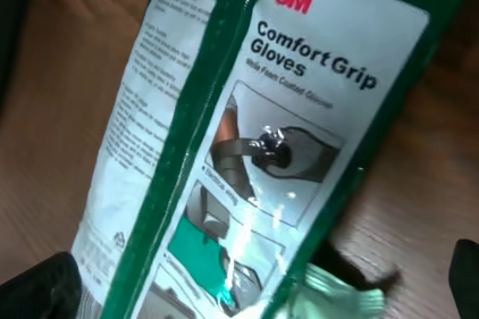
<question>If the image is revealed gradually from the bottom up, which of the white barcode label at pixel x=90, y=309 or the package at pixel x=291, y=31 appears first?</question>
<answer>the white barcode label</answer>
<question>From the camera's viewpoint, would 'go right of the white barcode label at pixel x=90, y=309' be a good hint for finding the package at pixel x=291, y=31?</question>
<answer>yes</answer>
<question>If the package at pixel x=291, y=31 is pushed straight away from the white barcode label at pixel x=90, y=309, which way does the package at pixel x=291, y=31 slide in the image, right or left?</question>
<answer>right</answer>
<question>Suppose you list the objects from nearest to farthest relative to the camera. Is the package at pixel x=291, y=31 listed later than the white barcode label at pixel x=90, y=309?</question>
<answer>no</answer>
